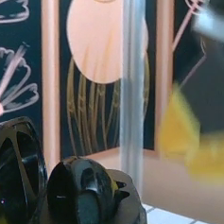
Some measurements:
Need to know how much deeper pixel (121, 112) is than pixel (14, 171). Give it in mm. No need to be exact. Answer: 861
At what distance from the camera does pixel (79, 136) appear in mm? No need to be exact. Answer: 827
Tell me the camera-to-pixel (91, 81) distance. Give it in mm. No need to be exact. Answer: 839
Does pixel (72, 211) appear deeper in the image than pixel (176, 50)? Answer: nope
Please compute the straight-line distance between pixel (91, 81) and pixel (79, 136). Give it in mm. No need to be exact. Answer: 125
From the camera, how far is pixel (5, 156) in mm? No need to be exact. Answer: 76
